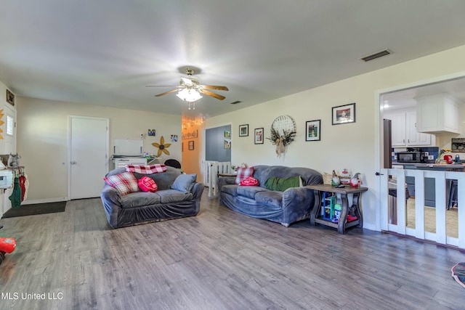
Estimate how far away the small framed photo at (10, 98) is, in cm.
447.7
